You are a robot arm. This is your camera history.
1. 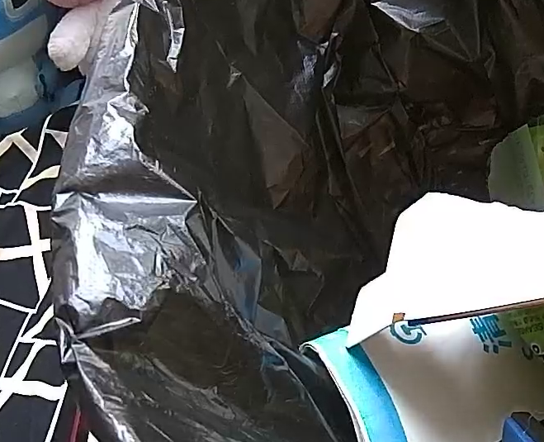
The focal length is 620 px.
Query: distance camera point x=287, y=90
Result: 23.8 cm
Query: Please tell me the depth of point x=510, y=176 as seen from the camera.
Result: 27.8 cm
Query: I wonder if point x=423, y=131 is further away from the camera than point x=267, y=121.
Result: yes
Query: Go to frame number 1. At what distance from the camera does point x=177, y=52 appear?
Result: 18.2 cm
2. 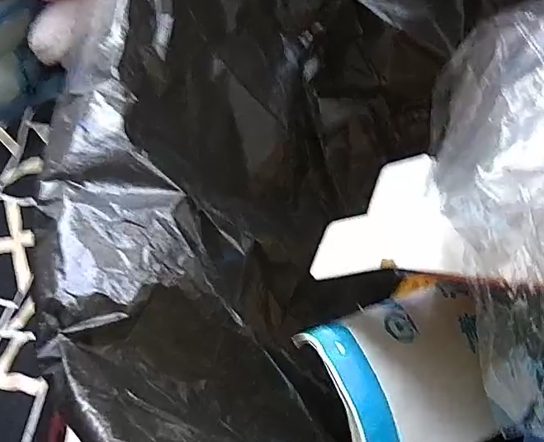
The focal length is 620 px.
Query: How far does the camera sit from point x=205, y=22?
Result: 21.1 cm
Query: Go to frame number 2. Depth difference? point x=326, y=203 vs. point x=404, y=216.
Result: 8.6 cm
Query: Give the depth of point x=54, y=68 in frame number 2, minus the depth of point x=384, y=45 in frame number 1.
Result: 30.3 cm
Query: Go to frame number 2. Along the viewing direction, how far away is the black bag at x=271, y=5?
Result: 23.2 cm
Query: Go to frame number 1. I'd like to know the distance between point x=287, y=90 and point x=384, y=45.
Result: 4.7 cm
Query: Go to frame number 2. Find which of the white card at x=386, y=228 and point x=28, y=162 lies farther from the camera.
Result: point x=28, y=162
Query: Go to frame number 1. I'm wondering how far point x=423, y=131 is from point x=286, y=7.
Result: 8.5 cm
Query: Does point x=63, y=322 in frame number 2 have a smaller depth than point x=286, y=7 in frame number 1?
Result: yes
